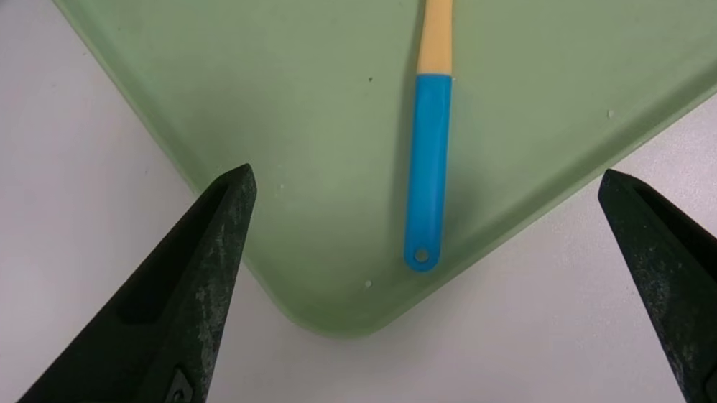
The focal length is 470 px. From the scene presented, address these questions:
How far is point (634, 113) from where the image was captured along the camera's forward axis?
0.174m

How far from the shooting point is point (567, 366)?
19.0 cm

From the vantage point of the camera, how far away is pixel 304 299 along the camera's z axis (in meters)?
0.207

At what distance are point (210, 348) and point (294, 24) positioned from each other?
0.480 ft

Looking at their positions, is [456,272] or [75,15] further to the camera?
[75,15]

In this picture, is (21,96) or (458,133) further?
(21,96)

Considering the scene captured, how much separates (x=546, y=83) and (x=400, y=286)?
103 mm

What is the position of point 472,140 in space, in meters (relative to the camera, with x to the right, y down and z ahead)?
(0.047, -0.025, 0.187)

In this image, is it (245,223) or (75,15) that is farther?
(75,15)

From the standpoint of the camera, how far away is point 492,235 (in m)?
0.188

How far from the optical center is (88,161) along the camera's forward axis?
224 millimetres

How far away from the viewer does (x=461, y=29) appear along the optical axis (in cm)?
18.4

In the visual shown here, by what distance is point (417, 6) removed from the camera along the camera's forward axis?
0.611 ft

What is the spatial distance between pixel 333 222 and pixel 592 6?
13.6cm

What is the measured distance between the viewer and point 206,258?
91mm

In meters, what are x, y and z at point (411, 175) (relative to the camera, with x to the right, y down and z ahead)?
(0.021, -0.010, 0.178)

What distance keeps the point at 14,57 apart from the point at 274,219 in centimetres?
14.8
